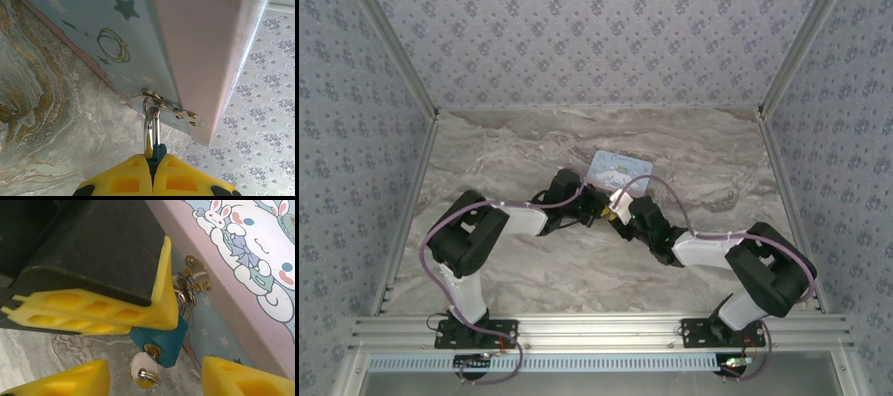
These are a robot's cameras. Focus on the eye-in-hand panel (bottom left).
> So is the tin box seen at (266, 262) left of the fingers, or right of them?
Right
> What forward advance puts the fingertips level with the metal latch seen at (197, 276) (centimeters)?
~4.1 cm
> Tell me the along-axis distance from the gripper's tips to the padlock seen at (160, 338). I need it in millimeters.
~7 mm
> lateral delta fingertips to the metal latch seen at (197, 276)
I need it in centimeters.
Right 2.3 cm
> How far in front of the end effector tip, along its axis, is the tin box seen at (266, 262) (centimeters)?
~4.5 cm
